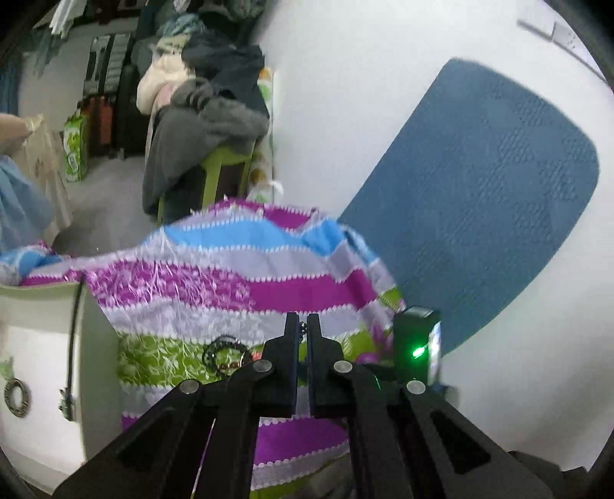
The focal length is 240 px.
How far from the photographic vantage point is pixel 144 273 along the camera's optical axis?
0.262m

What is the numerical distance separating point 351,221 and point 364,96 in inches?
12.49

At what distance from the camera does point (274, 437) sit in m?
0.197

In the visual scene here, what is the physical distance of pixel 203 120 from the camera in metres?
0.536

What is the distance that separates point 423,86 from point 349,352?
1.644ft

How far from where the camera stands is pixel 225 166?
25.88 inches

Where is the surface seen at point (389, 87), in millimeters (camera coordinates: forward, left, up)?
(395, -192, 373)

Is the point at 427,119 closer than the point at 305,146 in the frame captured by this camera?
Yes

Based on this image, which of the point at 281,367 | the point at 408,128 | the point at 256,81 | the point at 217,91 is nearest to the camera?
the point at 281,367

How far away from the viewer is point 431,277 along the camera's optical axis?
34.5 centimetres

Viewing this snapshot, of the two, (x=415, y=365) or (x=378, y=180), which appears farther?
(x=378, y=180)

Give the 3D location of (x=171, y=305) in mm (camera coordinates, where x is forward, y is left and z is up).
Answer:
(252, 158, -58)

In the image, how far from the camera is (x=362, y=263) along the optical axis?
0.409m

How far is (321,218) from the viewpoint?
45.9cm

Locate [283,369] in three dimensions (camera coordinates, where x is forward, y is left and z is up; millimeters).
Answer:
(80, 7, -41)

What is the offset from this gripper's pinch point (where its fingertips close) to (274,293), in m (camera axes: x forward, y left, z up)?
(0.215, 0.040, -0.017)

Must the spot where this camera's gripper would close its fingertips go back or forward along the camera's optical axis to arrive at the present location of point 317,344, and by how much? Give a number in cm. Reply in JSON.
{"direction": "back", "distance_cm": 3.5}

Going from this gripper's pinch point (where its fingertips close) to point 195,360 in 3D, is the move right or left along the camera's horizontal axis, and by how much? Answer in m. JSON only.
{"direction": "left", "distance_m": 0.118}

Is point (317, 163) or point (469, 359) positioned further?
point (317, 163)

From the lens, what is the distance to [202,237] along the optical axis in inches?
14.13

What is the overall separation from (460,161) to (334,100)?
411 millimetres

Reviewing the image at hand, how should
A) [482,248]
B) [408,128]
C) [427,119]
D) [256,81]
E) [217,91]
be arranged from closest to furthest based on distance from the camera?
1. [482,248]
2. [427,119]
3. [408,128]
4. [217,91]
5. [256,81]

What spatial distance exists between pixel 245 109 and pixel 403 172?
0.521 meters

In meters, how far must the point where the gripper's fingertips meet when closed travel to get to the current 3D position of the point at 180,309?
0.197

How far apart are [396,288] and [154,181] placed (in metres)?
0.799

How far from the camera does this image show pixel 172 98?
1.799 ft

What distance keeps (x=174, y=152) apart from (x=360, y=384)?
0.723 meters
